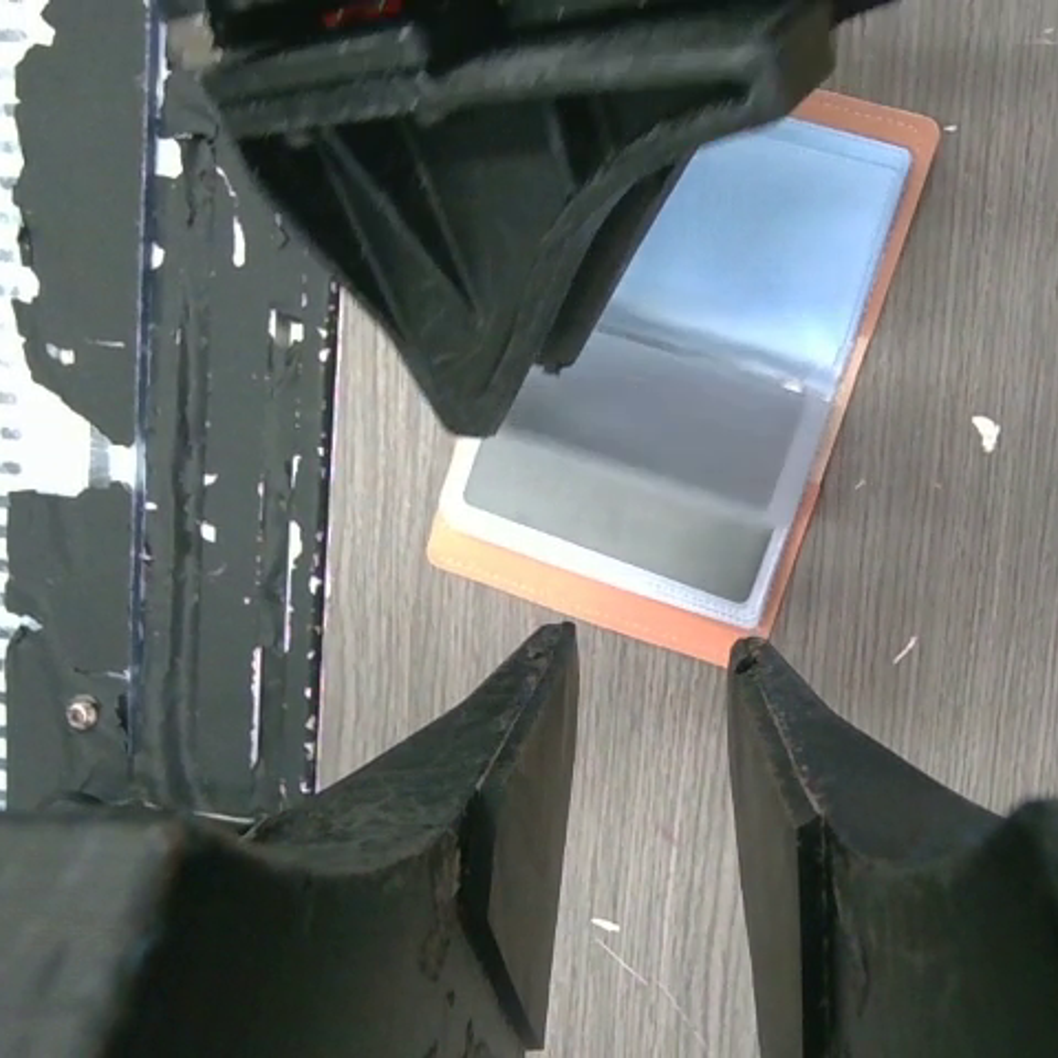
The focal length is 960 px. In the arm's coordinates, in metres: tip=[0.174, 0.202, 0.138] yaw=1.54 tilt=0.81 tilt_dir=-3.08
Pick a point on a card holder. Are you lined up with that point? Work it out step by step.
Card holder: at (622, 512)
Spot straight below the gripper: (694, 580)
Gap right in the picture ≈ -0.020 m
Gap up in the picture ≈ 0.018 m
Picture right, in the arm's axes = (cos(yaw), sin(yaw)) = (cos(1.54), sin(1.54)) = (0.031, 1.000)
Picture up, in the arm's axes = (-sin(yaw), cos(yaw)) = (-1.000, 0.031)
Move = gap right × picture right + gap up × picture up = -0.020 × (0.031, 1.000) + 0.018 × (-1.000, 0.031) = (-0.019, -0.019) m
Target = tip + move = (0.174, 0.202) + (-0.019, -0.019) = (0.155, 0.183) m
Distance to move = √((-0.019)² + (-0.019)²) = 0.027 m
Lined up (within 0.02 m)? 0.027 ≥ 0.02, so no
